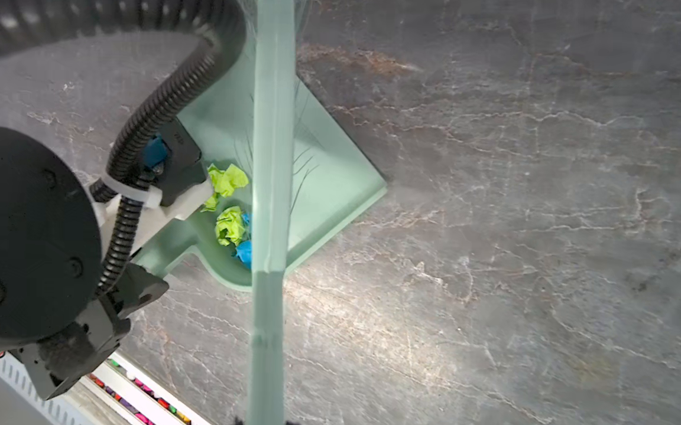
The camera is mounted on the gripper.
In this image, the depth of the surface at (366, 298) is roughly 11 inches.
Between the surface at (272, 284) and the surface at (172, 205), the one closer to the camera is the surface at (272, 284).
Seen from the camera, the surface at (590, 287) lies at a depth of 10 inches.
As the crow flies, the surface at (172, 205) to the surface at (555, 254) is 8 inches.
